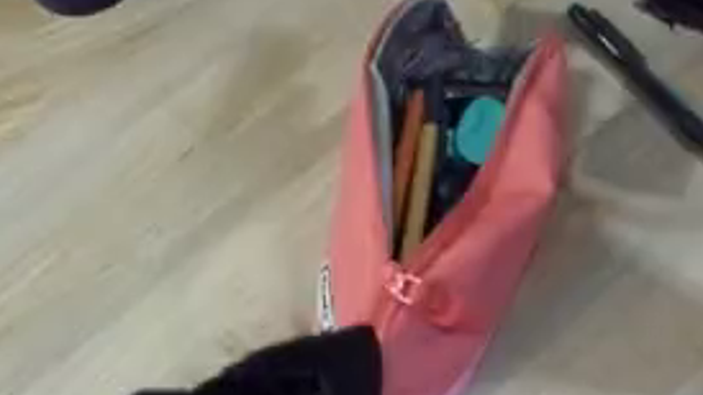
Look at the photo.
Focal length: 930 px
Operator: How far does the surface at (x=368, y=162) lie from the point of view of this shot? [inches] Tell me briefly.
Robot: In this image, the depth of the surface at (x=368, y=162) is roughly 17.3 in.
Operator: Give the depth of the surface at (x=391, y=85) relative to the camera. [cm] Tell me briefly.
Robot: The surface at (x=391, y=85) appears at a camera distance of 49.9 cm.
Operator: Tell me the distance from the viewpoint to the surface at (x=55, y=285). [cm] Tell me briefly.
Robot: In camera coordinates, the surface at (x=55, y=285) has a depth of 52.4 cm.
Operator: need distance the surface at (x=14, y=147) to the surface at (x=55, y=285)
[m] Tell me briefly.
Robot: Between the surface at (x=14, y=147) and the surface at (x=55, y=285), the distance is 0.093 m.
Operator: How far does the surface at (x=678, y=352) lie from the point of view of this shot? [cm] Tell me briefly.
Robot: The camera sees the surface at (x=678, y=352) at a depth of 48.7 cm.
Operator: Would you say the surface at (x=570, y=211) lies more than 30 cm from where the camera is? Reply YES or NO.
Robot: YES
